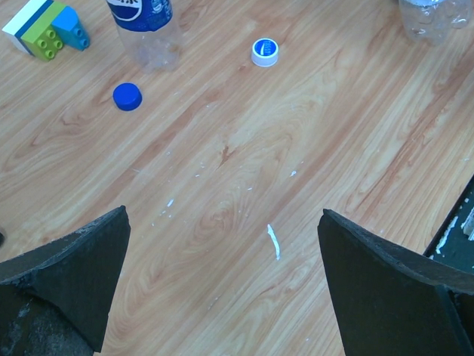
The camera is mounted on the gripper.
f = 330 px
Query: Pulling the blue cap seen at (126, 94) toward the side edge of the photo it's farthest from: right or left?
Result: Right.
Query: Which of the blue cap seen at (126, 94) or the bottle seen at (149, 29) would a wiper moving upward from the image's bottom border reach sooner?
Result: The blue cap.
Query: If the robot collected items in top-down order as shown in the photo, which of the blue cap seen at (126, 94) or the bottle seen at (149, 29) would be collected later?
Result: The blue cap.
